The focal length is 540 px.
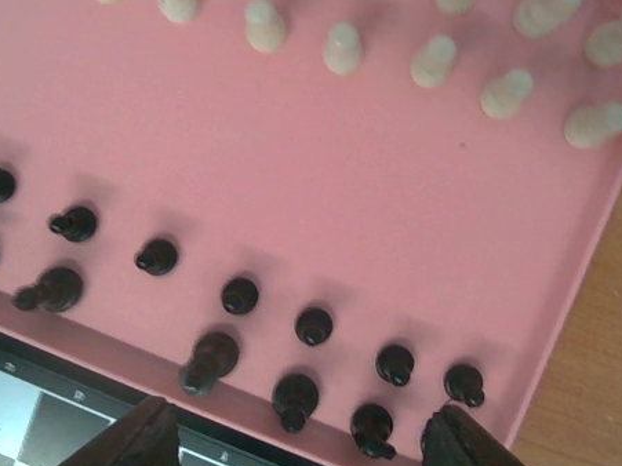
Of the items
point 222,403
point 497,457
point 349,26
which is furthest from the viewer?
point 222,403

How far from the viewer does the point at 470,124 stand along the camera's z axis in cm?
22.0

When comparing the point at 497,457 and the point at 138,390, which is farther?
the point at 138,390

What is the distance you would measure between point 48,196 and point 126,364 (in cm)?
7.9

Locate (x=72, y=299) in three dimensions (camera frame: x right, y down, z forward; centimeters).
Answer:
(-10.0, 2.8, 22.3)

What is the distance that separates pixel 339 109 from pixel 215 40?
59 mm

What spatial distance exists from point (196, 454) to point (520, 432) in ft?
0.442

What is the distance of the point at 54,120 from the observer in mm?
227

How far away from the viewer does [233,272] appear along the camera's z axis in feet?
0.740

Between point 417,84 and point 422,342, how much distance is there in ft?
0.346

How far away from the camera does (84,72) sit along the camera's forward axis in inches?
8.90

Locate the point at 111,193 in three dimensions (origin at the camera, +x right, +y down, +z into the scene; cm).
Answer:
(-8.5, -1.7, 22.7)

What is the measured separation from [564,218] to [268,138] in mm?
125

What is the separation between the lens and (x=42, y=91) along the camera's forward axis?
22.7cm

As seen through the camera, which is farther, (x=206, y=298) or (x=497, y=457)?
(x=206, y=298)

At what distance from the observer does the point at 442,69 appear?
0.208 m

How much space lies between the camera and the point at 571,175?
219 millimetres

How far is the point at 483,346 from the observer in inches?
8.78

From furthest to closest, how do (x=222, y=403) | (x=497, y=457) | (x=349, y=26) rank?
1. (x=222, y=403)
2. (x=349, y=26)
3. (x=497, y=457)

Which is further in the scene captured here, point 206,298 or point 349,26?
point 206,298

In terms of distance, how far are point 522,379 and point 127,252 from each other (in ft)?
0.560

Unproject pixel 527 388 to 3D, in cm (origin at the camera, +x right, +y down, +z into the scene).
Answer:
(8.5, 6.1, 21.2)

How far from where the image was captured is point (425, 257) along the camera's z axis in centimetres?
22.3
